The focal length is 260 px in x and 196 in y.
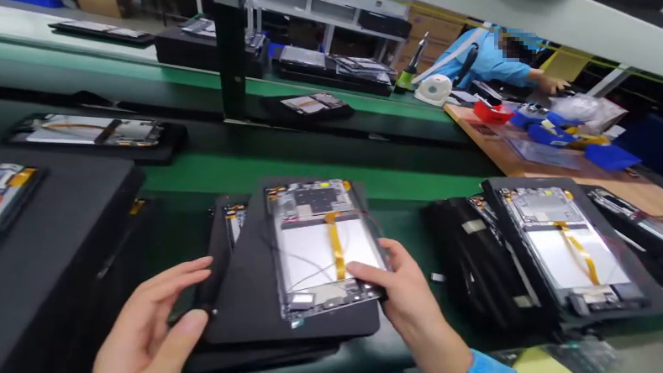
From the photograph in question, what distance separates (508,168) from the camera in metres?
0.710

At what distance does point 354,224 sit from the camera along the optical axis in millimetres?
330

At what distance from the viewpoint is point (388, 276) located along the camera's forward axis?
0.274m

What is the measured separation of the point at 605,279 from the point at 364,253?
0.294 metres

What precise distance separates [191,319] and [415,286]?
0.621 feet

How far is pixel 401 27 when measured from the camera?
2.389 m

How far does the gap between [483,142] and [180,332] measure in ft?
3.136

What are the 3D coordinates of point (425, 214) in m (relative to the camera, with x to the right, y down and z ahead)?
(0.195, 0.078, 0.522)

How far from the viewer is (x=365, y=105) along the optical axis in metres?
0.905

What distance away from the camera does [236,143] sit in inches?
25.46

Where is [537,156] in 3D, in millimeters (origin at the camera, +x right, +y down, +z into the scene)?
(686, -131, 782)

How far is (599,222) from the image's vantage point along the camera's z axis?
33.7cm

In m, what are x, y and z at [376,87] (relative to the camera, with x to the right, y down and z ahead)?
(0.183, -0.526, 1.006)

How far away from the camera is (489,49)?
1146mm

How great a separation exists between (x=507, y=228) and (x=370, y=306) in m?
0.233

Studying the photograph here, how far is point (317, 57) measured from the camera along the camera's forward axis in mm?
1016

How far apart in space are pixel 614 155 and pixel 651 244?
0.806m
